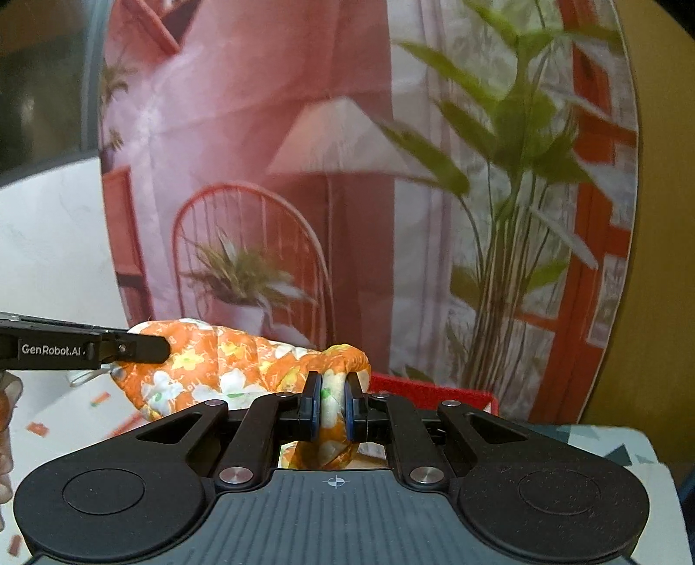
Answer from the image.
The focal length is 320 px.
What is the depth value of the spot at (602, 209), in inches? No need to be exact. Its depth is about 13 inches.
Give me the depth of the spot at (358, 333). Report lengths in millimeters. Around 594 millimeters.
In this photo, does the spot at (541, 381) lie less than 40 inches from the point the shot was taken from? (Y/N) Y
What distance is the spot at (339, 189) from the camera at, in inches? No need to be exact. About 20 inches from the camera.
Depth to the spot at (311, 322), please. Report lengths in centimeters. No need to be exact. It's about 62 centimeters away.
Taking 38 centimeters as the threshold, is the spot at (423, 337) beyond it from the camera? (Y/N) Y
